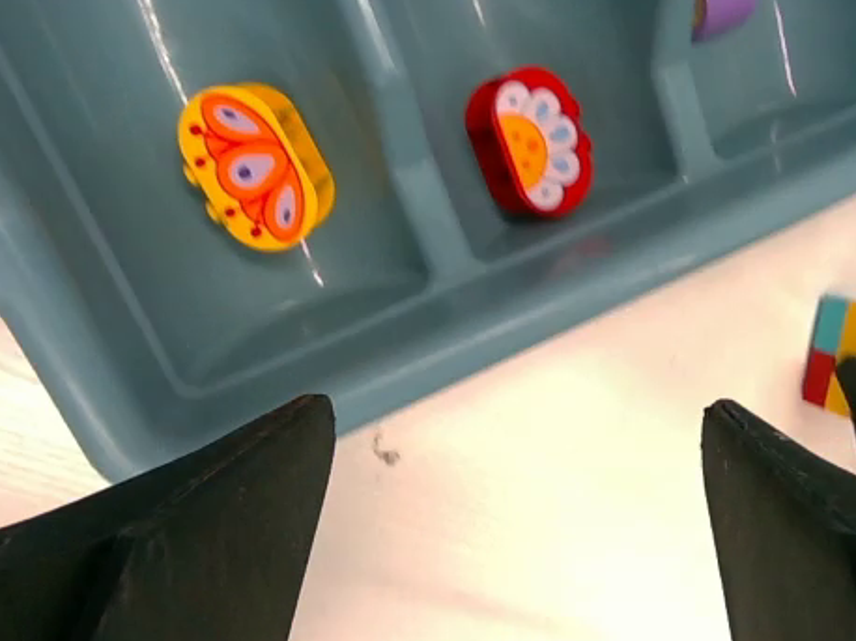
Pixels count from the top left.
**Which direction, right or left, is a sideways-moving arm going if it passes over the red flower brick at [529, 144] before the orange-yellow butterfly brick at [256, 170]?**
left

**Which way should I push the orange-yellow butterfly brick at [256, 170] to get it farther from the red flower brick at [529, 144]: left or right, from the camera's view?**
left

